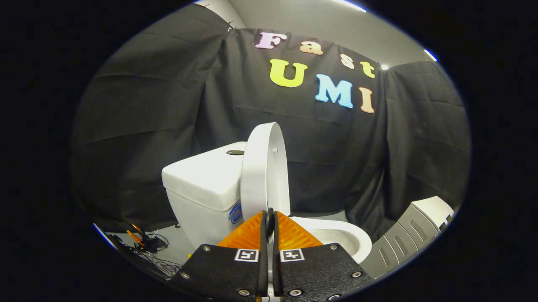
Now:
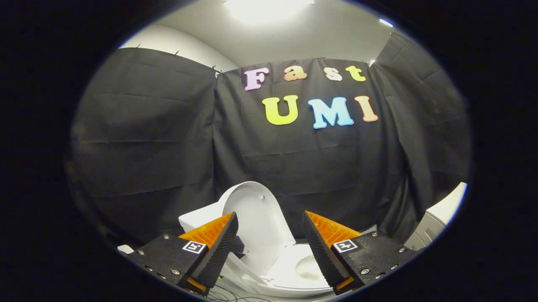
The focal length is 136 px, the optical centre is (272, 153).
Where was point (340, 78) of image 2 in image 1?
[352, 67]
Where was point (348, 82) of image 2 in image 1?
[358, 73]
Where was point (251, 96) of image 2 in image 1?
[259, 53]
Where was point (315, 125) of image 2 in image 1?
[317, 96]
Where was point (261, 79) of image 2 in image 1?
[276, 42]
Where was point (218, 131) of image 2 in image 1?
[214, 76]
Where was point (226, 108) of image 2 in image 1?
[230, 58]
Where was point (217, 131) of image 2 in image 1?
[213, 76]
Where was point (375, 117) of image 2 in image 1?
[372, 110]
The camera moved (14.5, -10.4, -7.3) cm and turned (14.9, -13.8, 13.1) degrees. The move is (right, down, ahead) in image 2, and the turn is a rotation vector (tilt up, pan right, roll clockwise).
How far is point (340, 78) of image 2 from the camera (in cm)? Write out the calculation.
Match in image 1: (352, 67)
Lens distortion: too large to triangulate
Depth by eye ≈ 104.1 cm
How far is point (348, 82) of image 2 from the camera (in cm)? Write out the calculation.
Match in image 1: (358, 73)
Lens distortion: too large to triangulate
Depth by eye ≈ 102.1 cm
